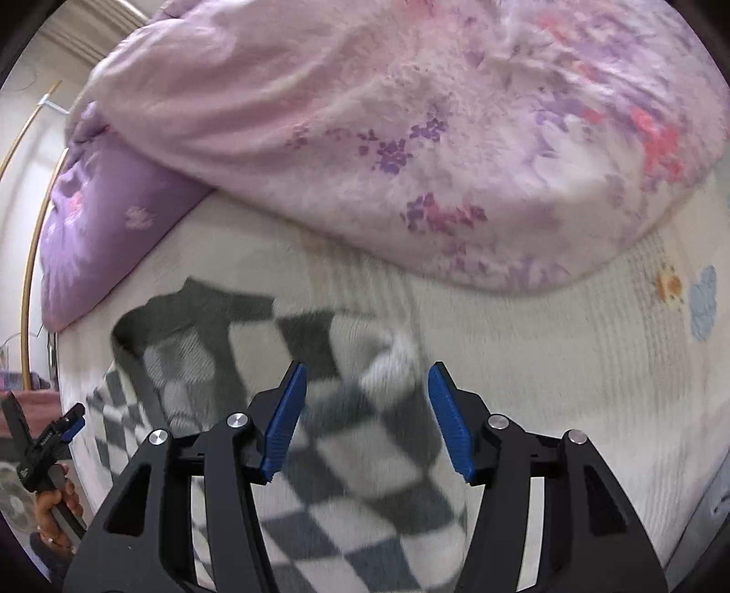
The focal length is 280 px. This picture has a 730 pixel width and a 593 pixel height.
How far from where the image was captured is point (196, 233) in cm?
27.2

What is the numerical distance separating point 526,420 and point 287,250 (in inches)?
8.99

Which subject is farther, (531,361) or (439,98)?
(531,361)

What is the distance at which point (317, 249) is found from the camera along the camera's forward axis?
0.221 m

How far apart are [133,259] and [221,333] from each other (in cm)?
19.6

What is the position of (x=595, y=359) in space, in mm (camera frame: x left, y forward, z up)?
(-162, 147, -43)

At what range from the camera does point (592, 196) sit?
4.39 inches

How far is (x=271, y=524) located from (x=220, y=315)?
0.705 feet

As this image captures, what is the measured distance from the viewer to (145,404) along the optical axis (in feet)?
0.882

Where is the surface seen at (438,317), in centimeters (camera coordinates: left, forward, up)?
(-4.9, 18.8, -1.3)

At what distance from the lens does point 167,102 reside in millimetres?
146

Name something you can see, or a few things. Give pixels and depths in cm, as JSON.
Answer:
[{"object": "pink floral duvet", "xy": [411, 137], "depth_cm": 13.1}]

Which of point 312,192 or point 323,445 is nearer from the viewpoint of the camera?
point 312,192

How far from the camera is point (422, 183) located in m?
0.140

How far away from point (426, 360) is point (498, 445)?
12.4 centimetres

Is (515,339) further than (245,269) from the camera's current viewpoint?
No

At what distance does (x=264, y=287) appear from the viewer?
0.231 m

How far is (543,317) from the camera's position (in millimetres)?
165
